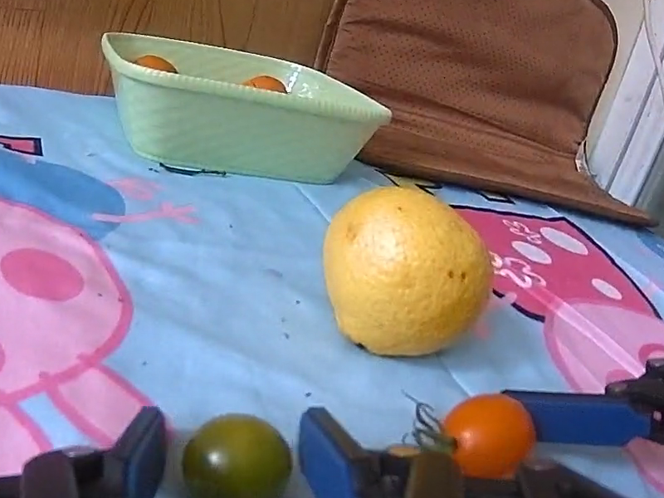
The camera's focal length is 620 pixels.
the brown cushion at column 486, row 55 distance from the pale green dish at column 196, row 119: 38.9cm
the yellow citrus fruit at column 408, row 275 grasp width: 6.1cm
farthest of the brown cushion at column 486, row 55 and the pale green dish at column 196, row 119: the brown cushion
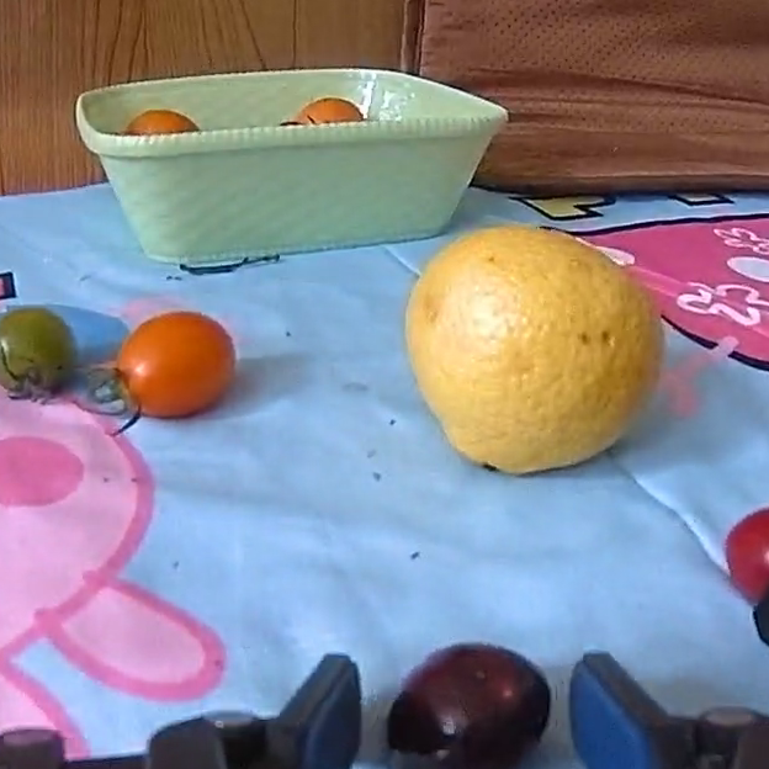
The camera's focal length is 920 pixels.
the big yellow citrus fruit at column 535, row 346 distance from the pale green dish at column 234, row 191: 17.4cm
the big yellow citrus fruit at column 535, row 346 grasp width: 6.1cm
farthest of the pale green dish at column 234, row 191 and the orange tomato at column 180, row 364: the pale green dish
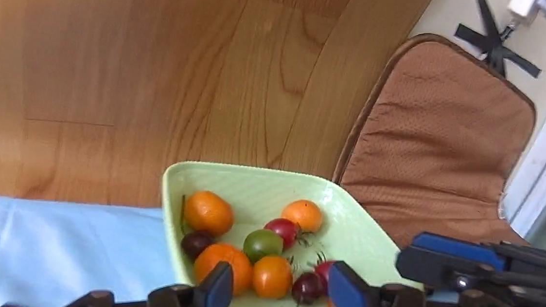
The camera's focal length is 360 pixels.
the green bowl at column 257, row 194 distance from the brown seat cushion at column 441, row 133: 25.4cm
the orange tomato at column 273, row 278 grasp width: 2.8cm
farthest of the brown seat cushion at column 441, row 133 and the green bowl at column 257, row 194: the brown seat cushion
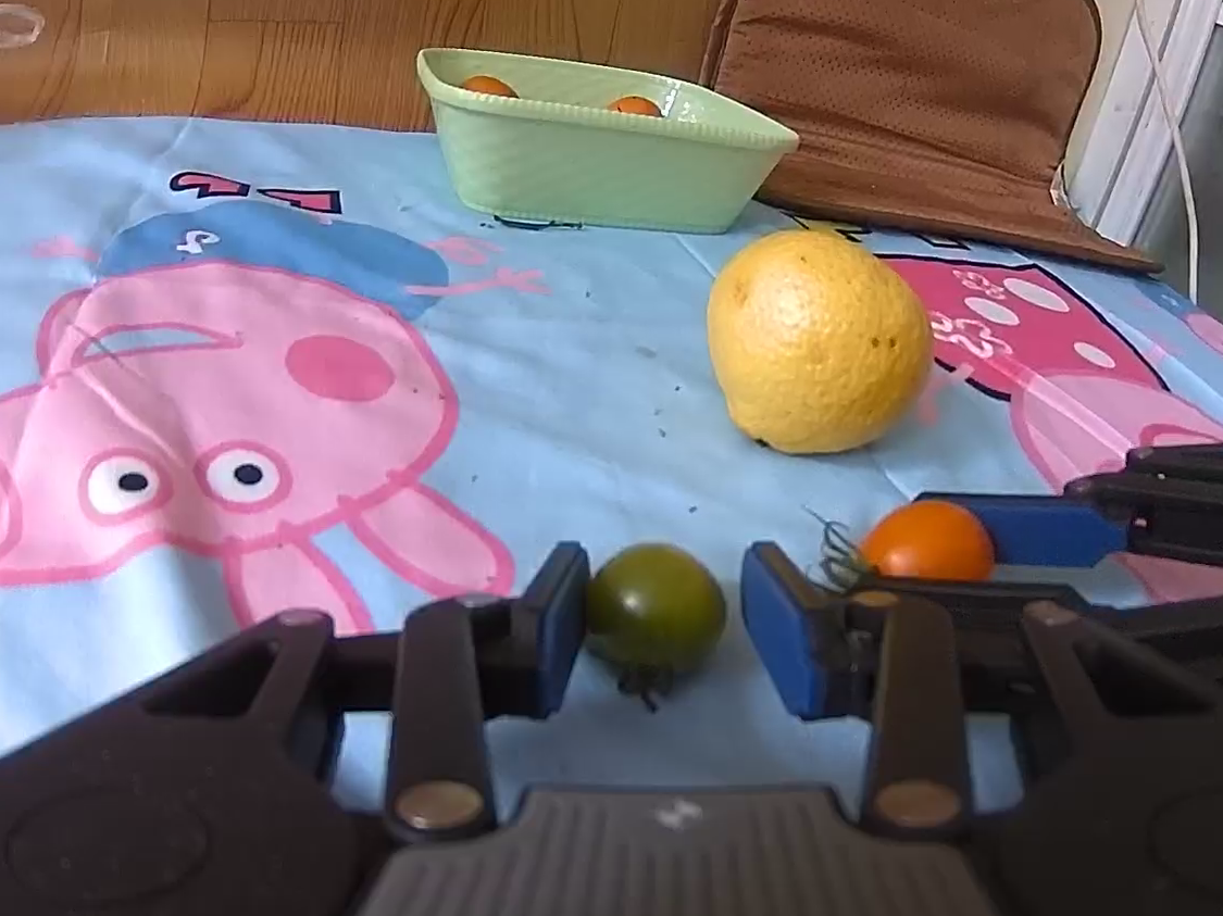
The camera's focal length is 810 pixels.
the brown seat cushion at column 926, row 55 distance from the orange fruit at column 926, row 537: 50.7cm
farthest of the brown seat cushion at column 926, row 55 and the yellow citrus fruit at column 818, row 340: the brown seat cushion
